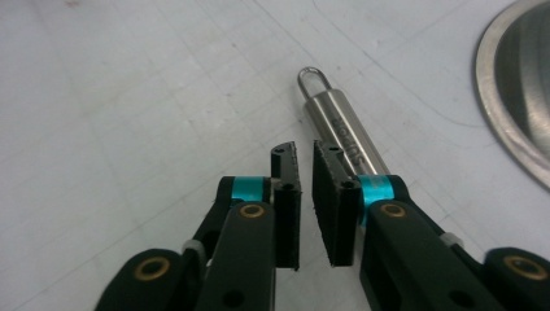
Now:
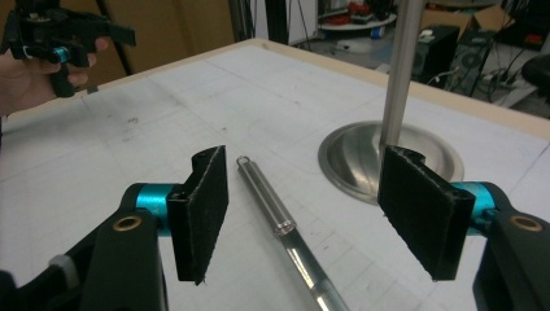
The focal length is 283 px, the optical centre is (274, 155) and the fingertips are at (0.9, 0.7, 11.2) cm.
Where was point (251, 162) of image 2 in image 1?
[331, 91]
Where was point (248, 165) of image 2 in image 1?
[326, 98]
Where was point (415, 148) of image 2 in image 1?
out of view
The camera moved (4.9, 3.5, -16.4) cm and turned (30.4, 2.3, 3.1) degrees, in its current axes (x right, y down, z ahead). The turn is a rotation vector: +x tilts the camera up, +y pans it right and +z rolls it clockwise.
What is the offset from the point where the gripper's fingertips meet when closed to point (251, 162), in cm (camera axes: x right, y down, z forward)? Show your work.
Same point in image 1: (331, 91)
Lens distortion: small
Corrected for the turn = (331, 91) rotated by (-30.4, -2.3, -3.1) degrees = (321, 242)
Disparity in y = 242 - 162 = 80 px
Pixels from centre = 242 - 155 = 87 px
Depth = (focal length × move down - pixels from centre × move ahead) / disparity = (283 × 3.5 - 87 × (-16.4)) / 80 = (990.5 - (-1426.8)) / 80 = 2417.3 / 80 = 30.2 cm
Right of the camera = (x - centre x) × depth / focal length = (251 - 274) × 30.2 / 283 = -2.5 cm
Down from the camera = (y - centre y) × depth / focal length = (162 - 155) × 30.2 / 283 = 0.7 cm
From the fingertips = (right, down, depth) - fingertips = (-2.5, 0.7, 30.2) - (0.9, 0.7, 11.2) = (-3.4, 0.0, 19.0) cm
If I closed now, would that point be between the fingertips? no
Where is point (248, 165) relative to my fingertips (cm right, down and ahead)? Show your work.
Same point in image 1: (326, 98)
Lens distortion: small
Corrected for the turn = (326, 98) rotated by (-30.4, -2.3, -3.1) degrees = (317, 250)
Disparity in y = 250 - 165 = 85 px
Pixels from centre = 250 - 155 = 95 px
Depth = (focal length × move down - pixels from centre × move ahead) / disparity = (283 × 3.5 - 95 × (-16.4)) / 85 = (990.5 - (-1558)) / 85 = 2548.5 / 85 = 30.0 cm
Right of the camera = (x - centre x) × depth / focal length = (248 - 274) × 30.0 / 283 = -2.8 cm
Down from the camera = (y - centre y) × depth / focal length = (165 - 155) × 30.0 / 283 = 1.1 cm
From the fingertips = (right, down, depth) - fingertips = (-2.8, 1.1, 30.0) - (0.9, 0.7, 11.2) = (-3.7, 0.4, 18.8) cm
If I closed now, would that point be between the fingertips? no
